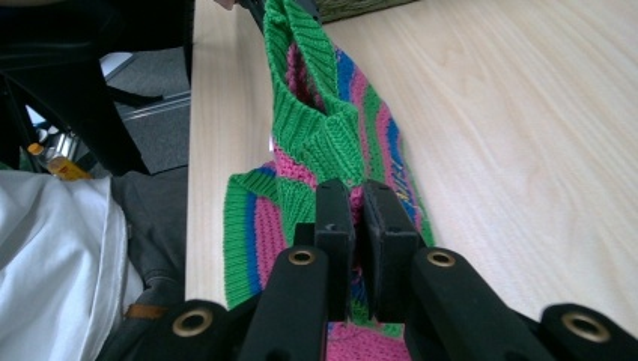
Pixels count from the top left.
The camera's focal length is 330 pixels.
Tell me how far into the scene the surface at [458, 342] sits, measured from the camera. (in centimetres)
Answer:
5.0
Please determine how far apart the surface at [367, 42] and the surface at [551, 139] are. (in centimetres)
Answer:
18.6
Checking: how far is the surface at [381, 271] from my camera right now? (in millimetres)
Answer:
78
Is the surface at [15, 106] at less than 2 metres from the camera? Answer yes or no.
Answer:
Yes
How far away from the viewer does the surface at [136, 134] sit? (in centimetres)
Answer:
129.6
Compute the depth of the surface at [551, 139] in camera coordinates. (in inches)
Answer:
9.2
